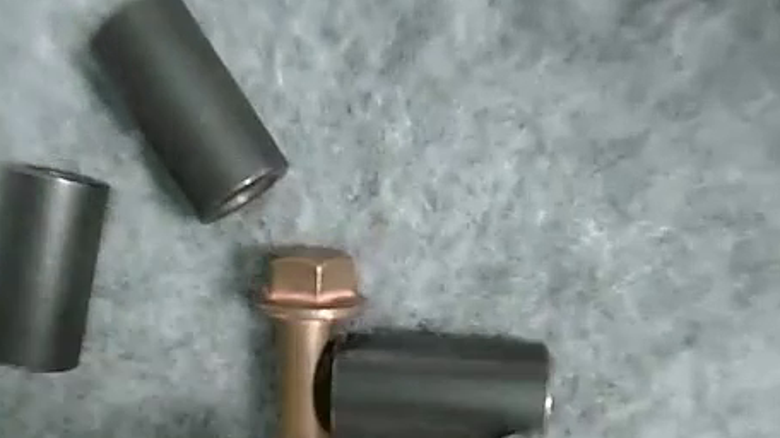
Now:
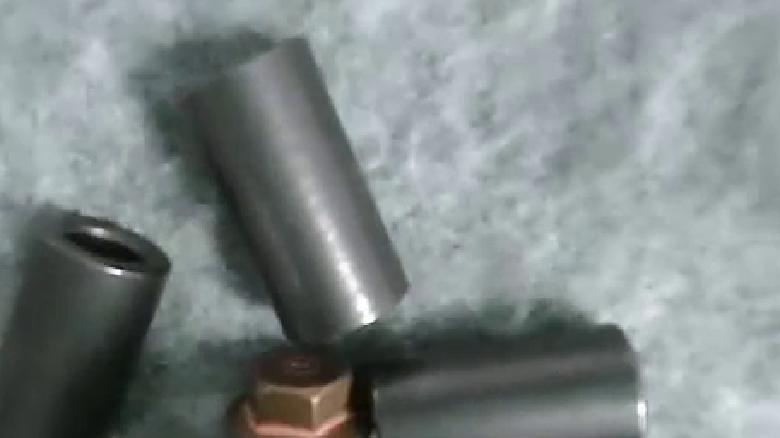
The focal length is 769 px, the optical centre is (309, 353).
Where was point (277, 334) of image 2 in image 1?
[209, 242]
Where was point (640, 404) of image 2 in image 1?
moved
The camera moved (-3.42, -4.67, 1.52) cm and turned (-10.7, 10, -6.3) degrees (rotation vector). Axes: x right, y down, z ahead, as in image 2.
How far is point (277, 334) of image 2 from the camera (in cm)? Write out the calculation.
In image 1: (209, 242)
Lens distortion: small
Without the rotation = (209, 242) rotated by (10.7, -10, 6.3) degrees = (82, 63)
Parallax in y = 63 - 334 = -271 px
Pixels from centre = 63 - 353 = -290 px
Depth = (focal length · move down - pixels from centre · move ahead) / parallax = (769 · (-4.67) - (-290) · 1.52) / (-271) = (-3591.23 - (-440.8)) / (-271) = -3150.43 / (-271) = 11.6 cm
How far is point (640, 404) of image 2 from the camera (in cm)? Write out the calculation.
In image 1: it moved, so can't triangulate
Depth ≈ 10.4 cm
